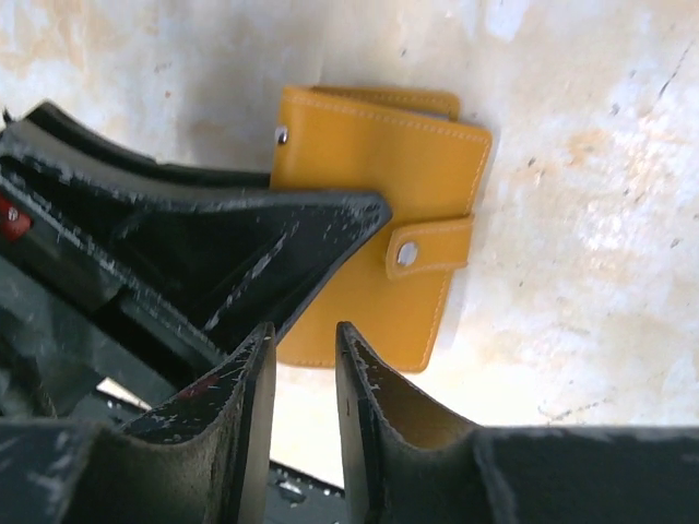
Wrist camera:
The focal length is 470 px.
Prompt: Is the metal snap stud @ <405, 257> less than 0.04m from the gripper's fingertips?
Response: no

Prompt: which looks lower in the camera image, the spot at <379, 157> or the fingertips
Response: the fingertips

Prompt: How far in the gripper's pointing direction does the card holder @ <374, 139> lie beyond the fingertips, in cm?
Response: 6.0

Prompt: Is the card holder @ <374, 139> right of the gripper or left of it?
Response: right

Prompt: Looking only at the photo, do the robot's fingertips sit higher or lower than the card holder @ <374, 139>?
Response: lower

